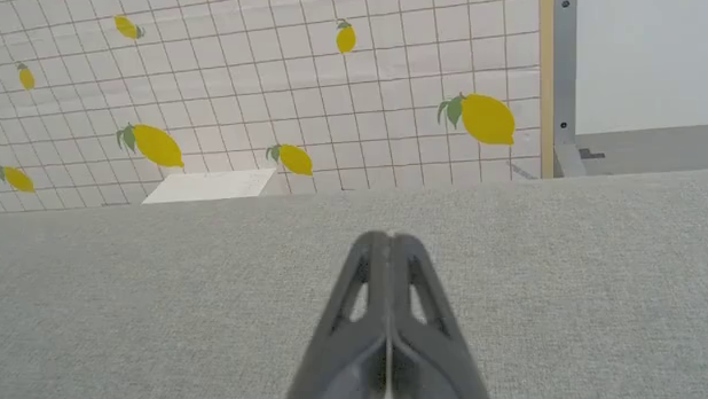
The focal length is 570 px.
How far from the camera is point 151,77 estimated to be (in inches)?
37.63

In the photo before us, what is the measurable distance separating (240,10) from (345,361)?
0.867 metres

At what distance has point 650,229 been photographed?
0.321 meters

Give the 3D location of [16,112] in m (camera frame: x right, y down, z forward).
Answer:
(-0.620, -0.159, 1.049)

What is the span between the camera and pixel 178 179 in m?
1.039

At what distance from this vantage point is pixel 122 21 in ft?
2.996

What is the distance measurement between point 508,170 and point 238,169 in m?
0.467

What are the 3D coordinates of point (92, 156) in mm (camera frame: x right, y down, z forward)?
(-488, -80, 1070)

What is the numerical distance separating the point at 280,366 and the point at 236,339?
0.034m

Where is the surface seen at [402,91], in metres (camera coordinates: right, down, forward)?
(0.077, -0.169, 0.883)

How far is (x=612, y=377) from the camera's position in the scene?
0.232 m

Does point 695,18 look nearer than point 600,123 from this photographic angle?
Yes

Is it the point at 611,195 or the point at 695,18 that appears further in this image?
the point at 695,18

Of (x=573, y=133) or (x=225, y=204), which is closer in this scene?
(x=225, y=204)

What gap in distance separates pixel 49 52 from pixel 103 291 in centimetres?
77.3

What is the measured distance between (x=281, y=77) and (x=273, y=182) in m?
0.185

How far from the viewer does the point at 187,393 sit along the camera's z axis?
0.267 m

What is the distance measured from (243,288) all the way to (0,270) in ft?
0.665

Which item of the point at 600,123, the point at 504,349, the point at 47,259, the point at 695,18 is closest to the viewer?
the point at 504,349

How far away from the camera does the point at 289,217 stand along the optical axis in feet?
1.352

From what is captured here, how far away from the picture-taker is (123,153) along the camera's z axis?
3.453ft

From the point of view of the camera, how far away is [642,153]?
3.428ft

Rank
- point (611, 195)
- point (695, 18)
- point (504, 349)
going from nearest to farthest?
point (504, 349) → point (611, 195) → point (695, 18)
